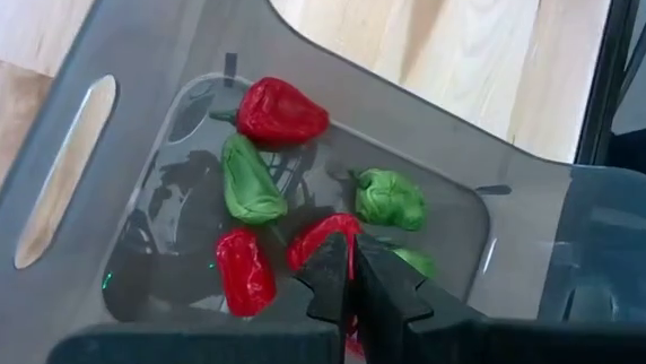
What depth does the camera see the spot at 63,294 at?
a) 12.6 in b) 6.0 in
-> b
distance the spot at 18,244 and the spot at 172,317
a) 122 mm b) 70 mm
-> b
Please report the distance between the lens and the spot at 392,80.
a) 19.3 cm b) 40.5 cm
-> a
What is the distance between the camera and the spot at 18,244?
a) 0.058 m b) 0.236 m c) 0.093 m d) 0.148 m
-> d
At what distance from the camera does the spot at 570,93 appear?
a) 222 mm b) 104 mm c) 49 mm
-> a
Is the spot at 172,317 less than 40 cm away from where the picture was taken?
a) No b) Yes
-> b
